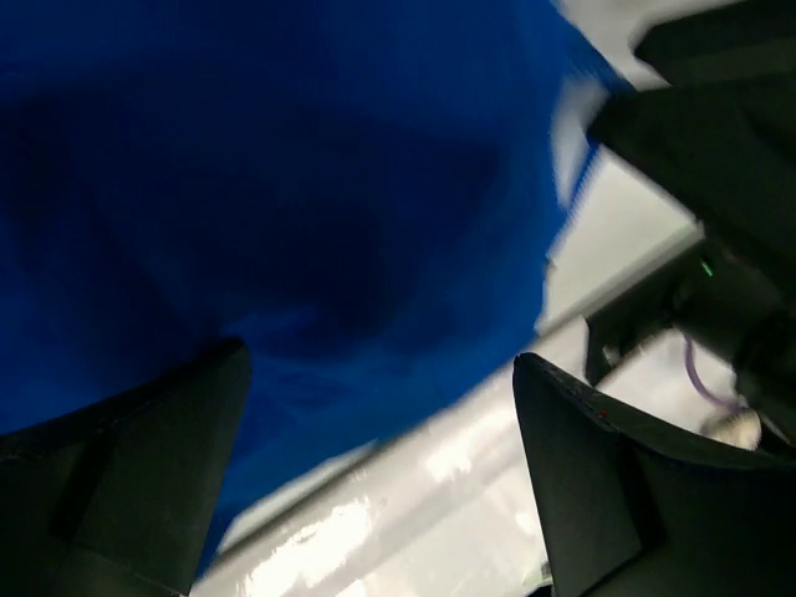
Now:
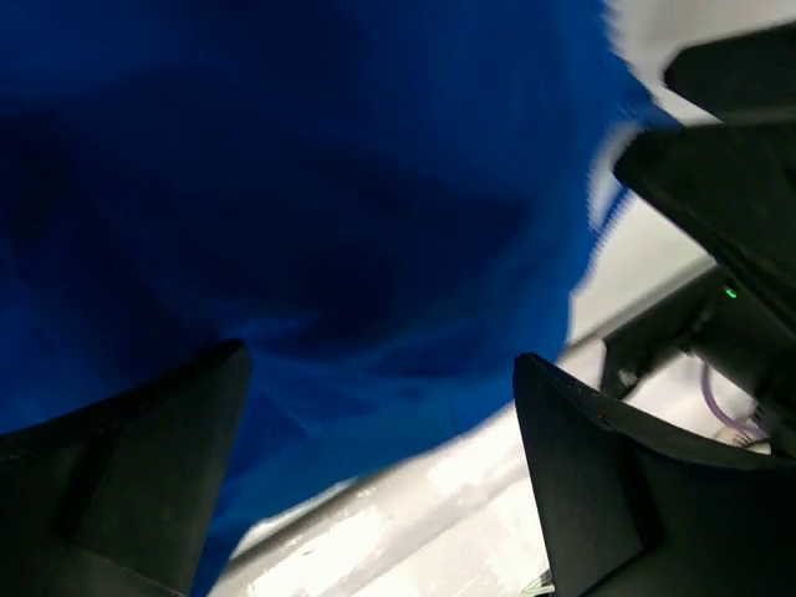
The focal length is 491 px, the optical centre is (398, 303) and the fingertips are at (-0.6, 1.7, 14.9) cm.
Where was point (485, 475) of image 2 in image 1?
[479, 459]
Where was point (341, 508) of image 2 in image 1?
[334, 493]
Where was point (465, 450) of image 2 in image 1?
[456, 429]
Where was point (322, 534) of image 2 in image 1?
[316, 521]
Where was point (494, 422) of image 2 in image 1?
[479, 392]
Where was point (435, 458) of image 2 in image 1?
[426, 437]
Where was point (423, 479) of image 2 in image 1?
[415, 461]
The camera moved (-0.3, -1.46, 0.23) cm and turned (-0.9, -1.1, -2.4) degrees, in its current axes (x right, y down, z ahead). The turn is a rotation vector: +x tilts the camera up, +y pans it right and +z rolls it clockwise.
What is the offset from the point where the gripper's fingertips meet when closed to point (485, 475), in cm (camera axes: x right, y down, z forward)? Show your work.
In image 1: (479, 459)
Lens distortion: small
With the camera's turn undone = (479, 459) rotated by (0.9, 1.1, 2.4) degrees = (482, 454)
Parallax in y = 454 - 475 = -21 px
Pixels from centre = 454 - 303 = 151 px
Depth = (focal length * move down - pixels from centre * move ahead) / parallax = (491 * (-1.46) - 151 * 0.23) / (-21) = (-716.86 - 34.73) / (-21) = -751.59 / (-21) = 35.8 cm
Right of the camera: about 6.4 cm
Down from the camera: about 12.7 cm
Offset = (right, down, depth) - fingertips = (6.4, 12.7, 35.8) - (-0.6, 1.7, 14.9) = (7.0, 11.0, 20.9) cm
Between the fingers? no
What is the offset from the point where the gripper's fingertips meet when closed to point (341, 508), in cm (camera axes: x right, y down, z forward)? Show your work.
In image 1: (334, 493)
Lens distortion: small
With the camera's turn undone = (334, 493) rotated by (0.9, 1.1, 2.4) degrees = (336, 481)
Parallax in y = 481 - 508 = -27 px
Pixels from centre = 481 - 303 = 178 px
Depth = (focal length * move down - pixels from centre * move ahead) / parallax = (491 * (-1.46) - 178 * 0.23) / (-27) = (-716.86 - 40.94) / (-27) = -757.8 / (-27) = 28.1 cm
Right of the camera = (x - centre x) * depth / focal length = (341 - 398) * 28.1 / 491 = -3.3 cm
Down from the camera = (y - centre y) * depth / focal length = (508 - 303) * 28.1 / 491 = 11.7 cm
Offset = (right, down, depth) - fingertips = (-3.3, 11.7, 28.1) - (-0.6, 1.7, 14.9) = (-2.7, 10.0, 13.2) cm
Between the fingers? no
